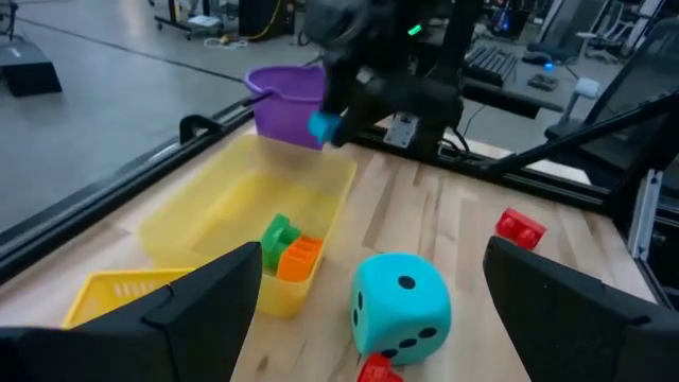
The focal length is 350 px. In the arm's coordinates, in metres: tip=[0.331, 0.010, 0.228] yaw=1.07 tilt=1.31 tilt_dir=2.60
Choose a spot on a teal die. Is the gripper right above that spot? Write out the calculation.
Teal die: pixel (399, 304)
Going straight down, the gripper lands: below the picture
Error right in the picture ≈ 0.065 m
Error up in the picture ≈ 0.113 m
Picture right, in the arm's axes = (cos(yaw), sin(yaw)) = (cos(1.07), sin(1.07)) = (0.480, 0.877)
Picture up, in the arm's axes = (-sin(yaw), cos(yaw)) = (-0.877, 0.480)
Move = error right × picture right + error up × picture up = 0.065 × (0.480, 0.877) + 0.113 × (-0.877, 0.480) = (-0.068, 0.111) m
New position = tip + move = (0.331, 0.010) + (-0.068, 0.111) = (0.263, 0.121) m
Length of the move = √((-0.068)² + 0.111²) = 0.130 m
Lined up (within 0.02 m)? 0.130 ≥ 0.02, so no
